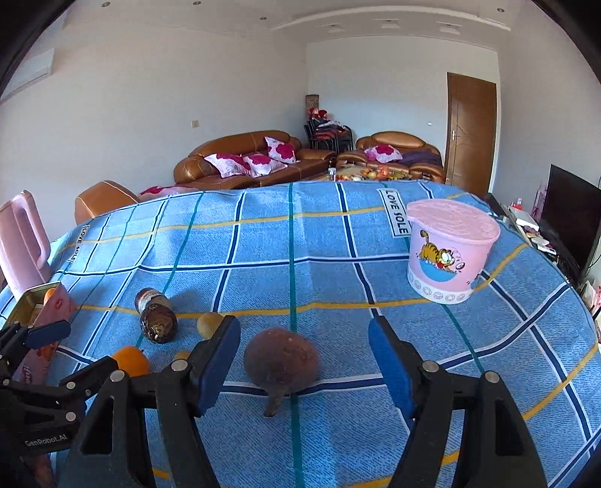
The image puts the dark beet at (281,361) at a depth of 5.0 in.
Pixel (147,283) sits 9.7 in from the camera.
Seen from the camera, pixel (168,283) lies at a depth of 9.9 in.
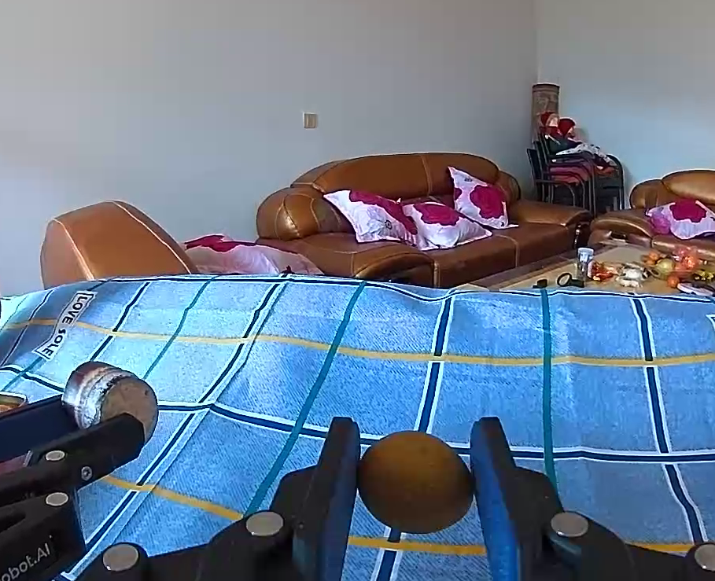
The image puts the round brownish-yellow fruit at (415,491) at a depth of 4.2 in.
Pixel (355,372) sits 13.5 in from the camera.
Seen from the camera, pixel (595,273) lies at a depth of 63.7 in.
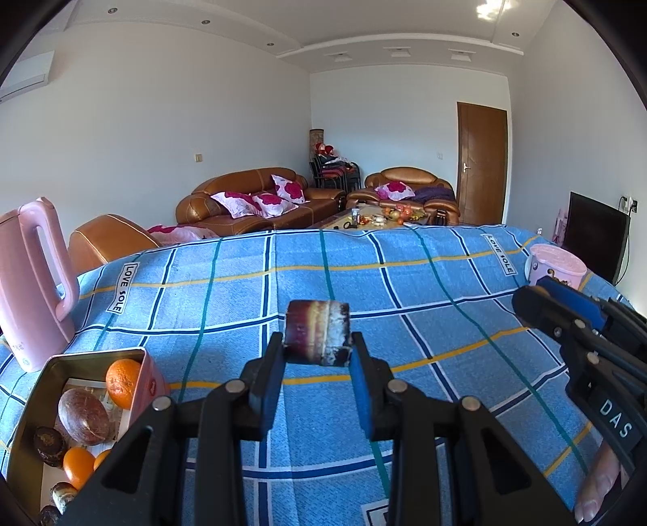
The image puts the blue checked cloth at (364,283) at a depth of 12.2 in.
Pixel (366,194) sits 124.2 in from the camera.
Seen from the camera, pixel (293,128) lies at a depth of 138.4 in.
